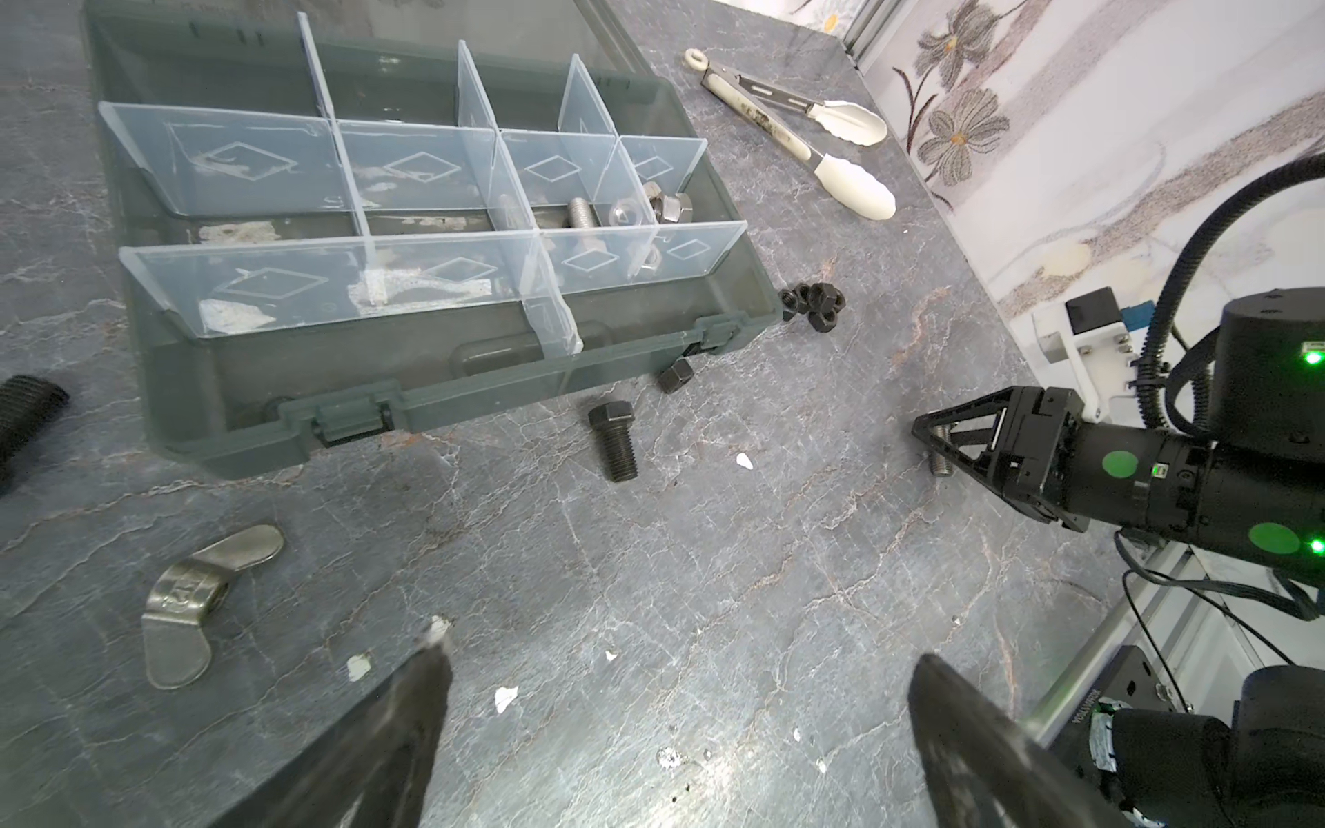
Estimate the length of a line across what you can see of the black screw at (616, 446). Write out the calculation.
Physical size ≈ 4.1 cm
Edges: (608, 402), (623, 481)
Size in the image = sqrt((623 - 608)^2 + (481 - 402)^2) = 80 px
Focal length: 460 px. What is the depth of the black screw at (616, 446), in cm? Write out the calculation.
Depth = focal length * physical size / size in the image = 460 * 4.1 / 80 = 23.6 cm
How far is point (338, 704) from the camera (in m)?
0.180
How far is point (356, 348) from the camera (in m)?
0.228
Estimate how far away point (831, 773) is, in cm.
25.3
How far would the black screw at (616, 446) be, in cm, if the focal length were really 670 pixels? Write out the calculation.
Depth = focal length * physical size / size in the image = 670 * 4.1 / 80 = 34.3 cm
